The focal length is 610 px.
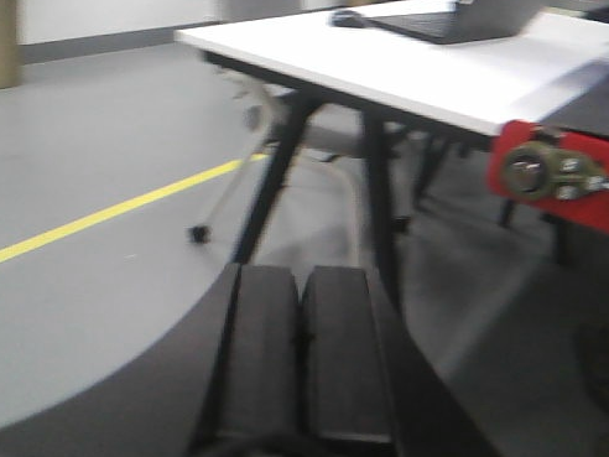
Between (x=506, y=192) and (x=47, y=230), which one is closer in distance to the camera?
(x=506, y=192)

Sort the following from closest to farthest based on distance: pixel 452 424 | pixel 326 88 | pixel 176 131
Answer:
pixel 452 424, pixel 326 88, pixel 176 131

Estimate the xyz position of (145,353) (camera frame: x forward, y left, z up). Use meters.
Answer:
(0.094, 0.024, -0.019)

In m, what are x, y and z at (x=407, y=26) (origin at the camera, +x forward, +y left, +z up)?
(1.342, -0.230, 0.450)

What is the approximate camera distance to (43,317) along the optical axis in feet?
4.915

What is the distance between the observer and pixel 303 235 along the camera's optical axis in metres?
1.970

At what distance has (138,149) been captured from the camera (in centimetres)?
244.5

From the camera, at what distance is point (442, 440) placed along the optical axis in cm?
7.8

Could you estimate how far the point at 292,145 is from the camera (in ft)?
3.806

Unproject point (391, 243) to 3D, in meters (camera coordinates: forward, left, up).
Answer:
(1.121, -0.158, -0.026)

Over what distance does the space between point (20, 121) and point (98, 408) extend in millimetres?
2809

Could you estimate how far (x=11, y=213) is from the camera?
190.5 centimetres

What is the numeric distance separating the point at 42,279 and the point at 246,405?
169.1 cm

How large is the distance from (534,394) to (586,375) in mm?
159

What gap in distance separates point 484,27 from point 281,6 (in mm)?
681

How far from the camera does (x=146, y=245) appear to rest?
181.6 cm

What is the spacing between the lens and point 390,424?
0.265ft

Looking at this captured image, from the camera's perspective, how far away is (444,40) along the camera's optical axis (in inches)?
49.42

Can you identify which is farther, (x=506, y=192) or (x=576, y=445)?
(x=576, y=445)

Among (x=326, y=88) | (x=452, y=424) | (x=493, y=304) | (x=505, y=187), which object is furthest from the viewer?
(x=493, y=304)

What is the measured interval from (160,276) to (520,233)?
49.30 inches

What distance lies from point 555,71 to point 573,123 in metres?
0.384

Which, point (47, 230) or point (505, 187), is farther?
point (47, 230)
